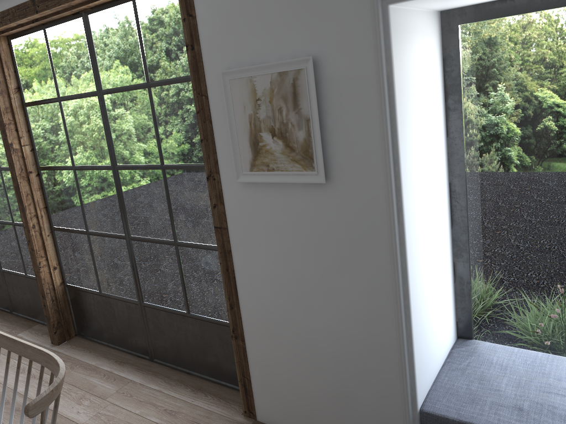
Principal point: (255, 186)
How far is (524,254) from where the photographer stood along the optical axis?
2081mm

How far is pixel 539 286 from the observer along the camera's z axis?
2.08 meters

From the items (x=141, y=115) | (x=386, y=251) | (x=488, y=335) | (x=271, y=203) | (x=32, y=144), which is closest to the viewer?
(x=386, y=251)

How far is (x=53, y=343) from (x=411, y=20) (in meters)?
3.19

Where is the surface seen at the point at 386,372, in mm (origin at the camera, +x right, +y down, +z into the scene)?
(522, 738, 1925)

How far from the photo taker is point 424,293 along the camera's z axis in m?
1.93

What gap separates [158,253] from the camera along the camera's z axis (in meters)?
2.81

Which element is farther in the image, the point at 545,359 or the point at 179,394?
the point at 179,394

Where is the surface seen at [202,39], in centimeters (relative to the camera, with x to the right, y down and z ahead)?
(-22, -62, 205)

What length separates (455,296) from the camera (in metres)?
2.30

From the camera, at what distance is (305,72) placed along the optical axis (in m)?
1.79

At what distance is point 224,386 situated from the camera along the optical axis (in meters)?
2.75

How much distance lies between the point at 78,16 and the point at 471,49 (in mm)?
2030

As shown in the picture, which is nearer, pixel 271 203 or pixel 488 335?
pixel 271 203

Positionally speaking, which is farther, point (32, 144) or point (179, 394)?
point (32, 144)

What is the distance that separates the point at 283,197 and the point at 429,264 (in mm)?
647

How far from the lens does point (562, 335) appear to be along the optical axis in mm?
2071

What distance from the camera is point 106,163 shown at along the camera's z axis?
9.46ft

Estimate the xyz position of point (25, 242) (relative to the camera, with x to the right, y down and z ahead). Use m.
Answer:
(-1.75, 0.43, 3.72)

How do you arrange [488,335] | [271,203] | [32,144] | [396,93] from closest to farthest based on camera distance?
[396,93], [271,203], [488,335], [32,144]

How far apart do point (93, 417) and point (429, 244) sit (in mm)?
1996

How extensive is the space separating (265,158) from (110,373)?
1913 mm

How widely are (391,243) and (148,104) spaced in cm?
145
